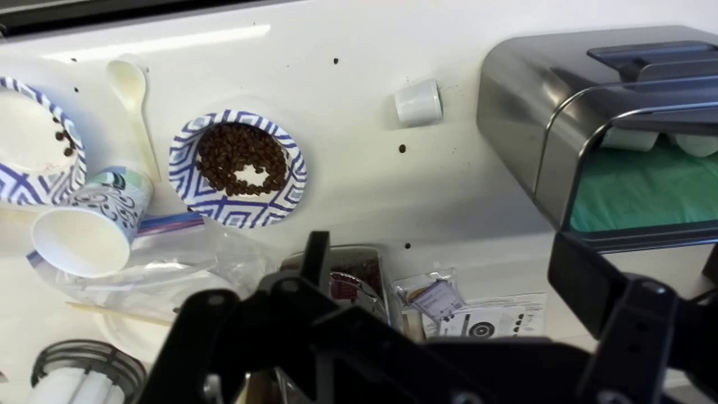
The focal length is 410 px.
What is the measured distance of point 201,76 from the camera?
1.436 feet

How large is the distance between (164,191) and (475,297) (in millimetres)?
475

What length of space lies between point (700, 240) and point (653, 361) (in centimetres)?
32.3

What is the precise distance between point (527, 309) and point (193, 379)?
0.681m

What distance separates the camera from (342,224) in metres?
0.556

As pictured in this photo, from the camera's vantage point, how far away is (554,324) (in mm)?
704

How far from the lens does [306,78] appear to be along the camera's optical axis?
0.446 metres

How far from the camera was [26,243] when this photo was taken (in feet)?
1.784

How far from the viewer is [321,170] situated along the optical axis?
1.666 feet

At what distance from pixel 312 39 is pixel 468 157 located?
0.231m

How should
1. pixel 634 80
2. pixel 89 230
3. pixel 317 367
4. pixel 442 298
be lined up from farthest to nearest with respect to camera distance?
pixel 442 298, pixel 89 230, pixel 634 80, pixel 317 367

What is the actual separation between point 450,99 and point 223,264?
0.373m

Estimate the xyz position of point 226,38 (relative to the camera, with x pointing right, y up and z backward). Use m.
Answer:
(-0.139, 0.168, -0.420)

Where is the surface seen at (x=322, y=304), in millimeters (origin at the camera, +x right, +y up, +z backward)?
(-10, -26, -106)

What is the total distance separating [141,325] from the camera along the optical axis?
626 millimetres

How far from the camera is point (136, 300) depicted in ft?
1.965

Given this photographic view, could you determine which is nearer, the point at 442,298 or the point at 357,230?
the point at 357,230

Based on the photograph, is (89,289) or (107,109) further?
(89,289)

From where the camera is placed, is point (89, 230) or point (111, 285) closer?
point (89, 230)

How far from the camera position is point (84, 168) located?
454 millimetres

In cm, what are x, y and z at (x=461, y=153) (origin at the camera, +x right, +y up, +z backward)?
(12.2, 6.1, -50.6)

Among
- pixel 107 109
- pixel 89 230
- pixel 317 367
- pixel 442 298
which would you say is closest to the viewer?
pixel 317 367

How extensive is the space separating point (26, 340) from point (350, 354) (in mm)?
793
